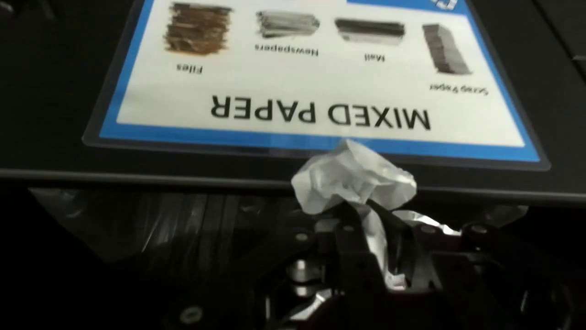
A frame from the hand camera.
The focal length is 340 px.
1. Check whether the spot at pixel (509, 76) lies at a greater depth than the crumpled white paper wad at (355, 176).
yep
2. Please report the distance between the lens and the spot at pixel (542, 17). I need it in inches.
About 13.0 inches.
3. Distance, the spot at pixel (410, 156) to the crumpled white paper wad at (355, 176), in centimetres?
Somewhere around 7.1 centimetres.
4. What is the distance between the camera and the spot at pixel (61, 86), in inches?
I'd say 8.1 inches.
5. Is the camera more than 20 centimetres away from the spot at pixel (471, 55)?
yep
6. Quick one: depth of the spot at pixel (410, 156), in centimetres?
Around 21.7 centimetres.
